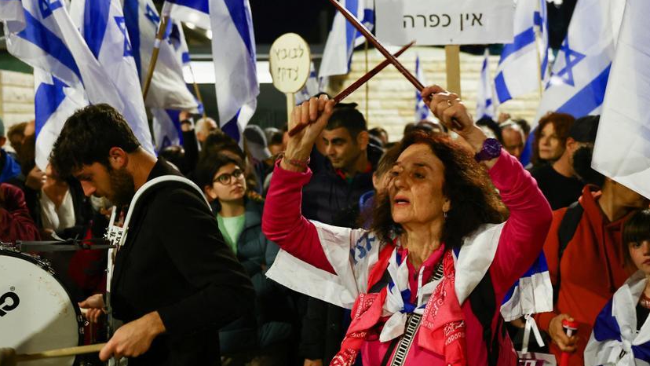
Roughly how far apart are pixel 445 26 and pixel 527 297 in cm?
447

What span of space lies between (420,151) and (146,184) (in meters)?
1.10

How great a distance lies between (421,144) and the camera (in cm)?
378

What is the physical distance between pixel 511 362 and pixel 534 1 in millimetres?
8353

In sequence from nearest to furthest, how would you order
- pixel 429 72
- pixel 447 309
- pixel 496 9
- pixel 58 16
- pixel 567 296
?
pixel 447 309, pixel 567 296, pixel 58 16, pixel 496 9, pixel 429 72

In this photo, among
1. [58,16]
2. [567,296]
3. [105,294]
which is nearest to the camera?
[105,294]

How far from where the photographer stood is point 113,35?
285 inches

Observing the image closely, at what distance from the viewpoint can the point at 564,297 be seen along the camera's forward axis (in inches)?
194

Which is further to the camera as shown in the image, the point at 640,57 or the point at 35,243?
the point at 35,243

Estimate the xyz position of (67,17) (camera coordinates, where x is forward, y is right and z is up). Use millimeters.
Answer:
(6285, -1666, 1068)

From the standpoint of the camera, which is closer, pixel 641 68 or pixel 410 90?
pixel 641 68

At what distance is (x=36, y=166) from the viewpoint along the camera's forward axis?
8.03 metres

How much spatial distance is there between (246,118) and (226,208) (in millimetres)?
1753

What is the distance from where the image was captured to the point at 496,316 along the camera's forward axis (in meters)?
3.49

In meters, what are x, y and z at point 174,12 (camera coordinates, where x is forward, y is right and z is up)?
(7.80, -1.21, 1.37)

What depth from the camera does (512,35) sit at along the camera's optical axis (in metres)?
7.73

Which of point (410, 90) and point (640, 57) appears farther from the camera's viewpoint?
point (410, 90)

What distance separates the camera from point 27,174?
818cm

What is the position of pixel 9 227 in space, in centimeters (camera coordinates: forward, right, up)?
(585, -190, -27)

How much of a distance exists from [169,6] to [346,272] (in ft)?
15.0

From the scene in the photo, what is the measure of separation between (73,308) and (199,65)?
19.9 metres

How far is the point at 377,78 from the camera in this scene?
23887 millimetres

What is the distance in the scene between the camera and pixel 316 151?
7.47 m
